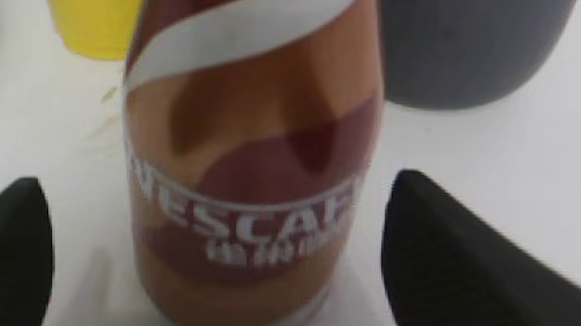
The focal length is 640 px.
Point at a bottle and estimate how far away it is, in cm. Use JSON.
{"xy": [253, 74], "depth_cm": 10.5}
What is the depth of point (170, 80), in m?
0.11
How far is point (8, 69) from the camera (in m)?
0.23
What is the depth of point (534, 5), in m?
0.20
